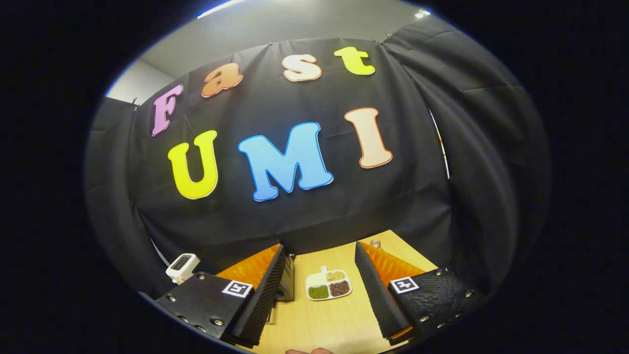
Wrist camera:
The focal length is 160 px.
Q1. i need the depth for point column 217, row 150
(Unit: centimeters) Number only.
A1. 58.3

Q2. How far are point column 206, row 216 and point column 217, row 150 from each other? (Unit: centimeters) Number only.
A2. 36.0

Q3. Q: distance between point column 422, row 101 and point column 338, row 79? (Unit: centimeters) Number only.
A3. 46.3

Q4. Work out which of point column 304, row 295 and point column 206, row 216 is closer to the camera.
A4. point column 304, row 295

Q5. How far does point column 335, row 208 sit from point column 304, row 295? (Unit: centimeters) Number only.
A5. 43.7

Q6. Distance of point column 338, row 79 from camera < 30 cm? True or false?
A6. false

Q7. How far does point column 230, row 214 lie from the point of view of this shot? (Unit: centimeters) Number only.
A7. 63.0

